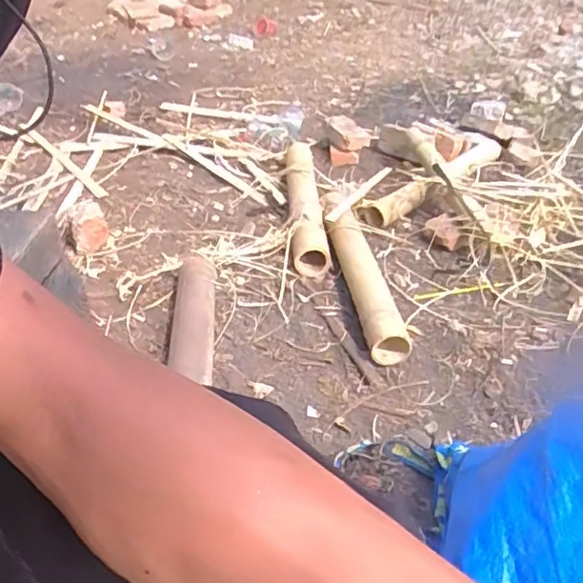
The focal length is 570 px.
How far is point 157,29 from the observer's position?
2247 mm

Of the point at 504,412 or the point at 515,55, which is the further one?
the point at 515,55

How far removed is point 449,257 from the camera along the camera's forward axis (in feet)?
3.986

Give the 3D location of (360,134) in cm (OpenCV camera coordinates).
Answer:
(18.4, -41.8, 153.2)

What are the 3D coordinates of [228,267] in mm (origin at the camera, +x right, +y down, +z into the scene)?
(-126, -48, 1138)

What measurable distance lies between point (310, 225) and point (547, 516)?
33.74 inches

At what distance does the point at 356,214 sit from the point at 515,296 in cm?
38.0

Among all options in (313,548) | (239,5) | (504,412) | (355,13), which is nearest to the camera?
(313,548)

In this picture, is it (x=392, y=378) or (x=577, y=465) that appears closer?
(x=577, y=465)

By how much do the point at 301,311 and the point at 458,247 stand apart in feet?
1.238

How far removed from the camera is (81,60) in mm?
2162

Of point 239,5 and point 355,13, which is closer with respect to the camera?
point 355,13

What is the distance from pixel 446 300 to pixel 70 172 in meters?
1.007

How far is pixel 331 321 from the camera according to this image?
105.6cm

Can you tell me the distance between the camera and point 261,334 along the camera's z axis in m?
1.038

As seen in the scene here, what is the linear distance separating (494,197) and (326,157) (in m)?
0.467

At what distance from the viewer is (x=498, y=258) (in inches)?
44.28

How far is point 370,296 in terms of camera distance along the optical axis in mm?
1022

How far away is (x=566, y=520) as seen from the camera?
410mm

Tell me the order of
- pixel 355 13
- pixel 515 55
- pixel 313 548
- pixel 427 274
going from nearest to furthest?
pixel 313 548 < pixel 427 274 < pixel 515 55 < pixel 355 13

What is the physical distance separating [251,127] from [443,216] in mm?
642

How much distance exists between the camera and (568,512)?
0.414m

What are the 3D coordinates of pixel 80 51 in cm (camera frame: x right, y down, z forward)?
(-81.3, -92.3, 221.0)
